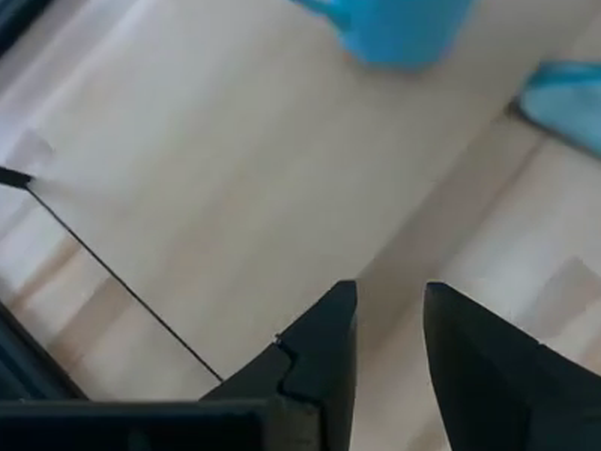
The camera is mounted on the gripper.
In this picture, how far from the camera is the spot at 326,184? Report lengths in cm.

27.9 centimetres

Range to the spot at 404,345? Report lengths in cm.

30.3 centimetres

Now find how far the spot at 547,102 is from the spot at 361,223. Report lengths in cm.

14.6 centimetres

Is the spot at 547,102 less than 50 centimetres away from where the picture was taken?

Yes

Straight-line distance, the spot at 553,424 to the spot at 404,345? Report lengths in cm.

26.0 centimetres

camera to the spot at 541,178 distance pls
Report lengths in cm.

29.8 centimetres

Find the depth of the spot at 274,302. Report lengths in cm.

27.6 centimetres

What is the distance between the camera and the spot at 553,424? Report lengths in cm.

5.1 centimetres

